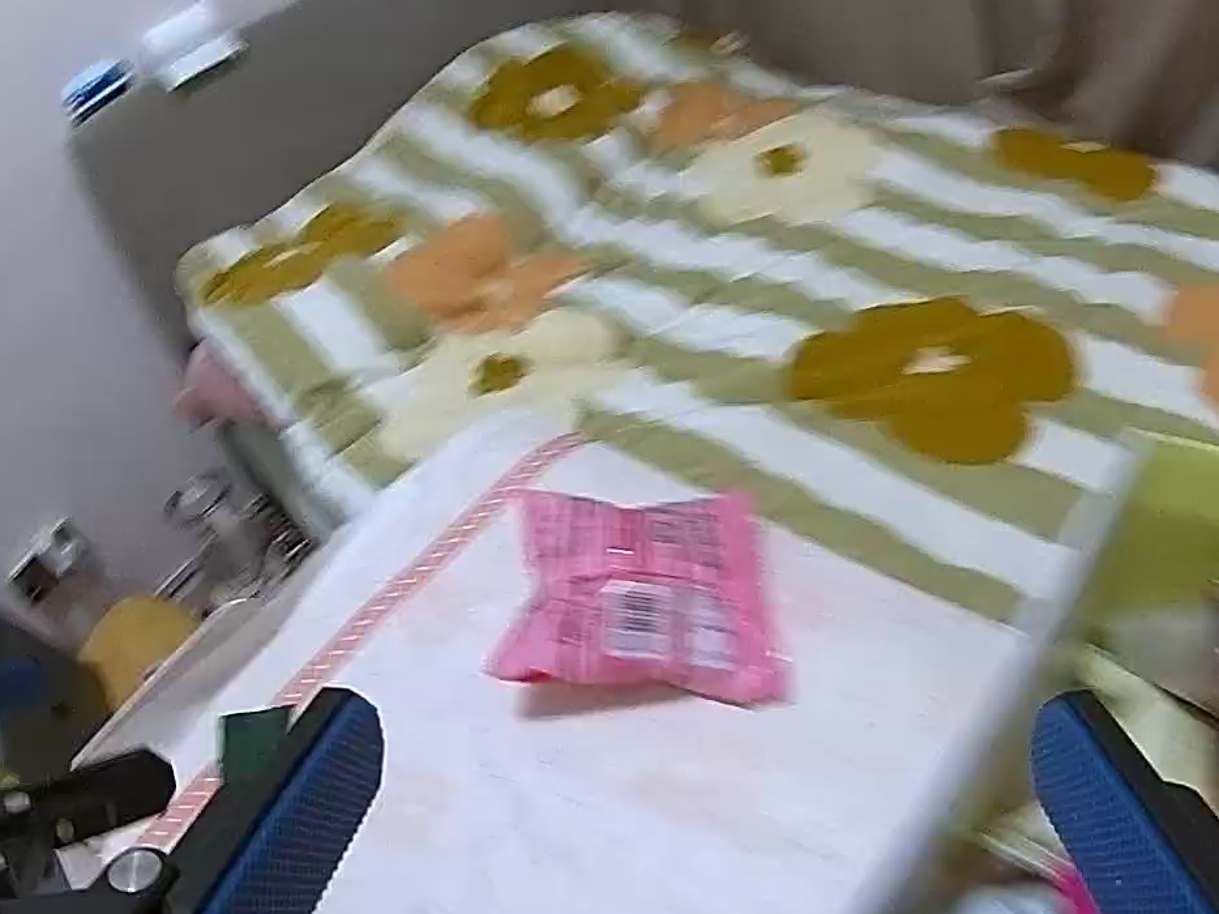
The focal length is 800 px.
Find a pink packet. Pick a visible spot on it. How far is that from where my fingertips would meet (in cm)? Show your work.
Where the fingertips would meet: at (710, 695), depth ≈ 12.9 cm
Pink packet: at (636, 593), depth ≈ 36.4 cm
Forward = object depth - fingertip depth = 36.4 - 12.9 = 23.5 cm
Right of the fingertips ≈ -3.2 cm
Down from the fingertips ≈ 1.8 cm
Total distance = √(forward² + right² + down²) = √(23.5² + (-3.2)² + 1.8²) = 23.8 cm
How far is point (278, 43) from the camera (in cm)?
108.6
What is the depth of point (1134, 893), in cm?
7.5
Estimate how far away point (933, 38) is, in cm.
125.5
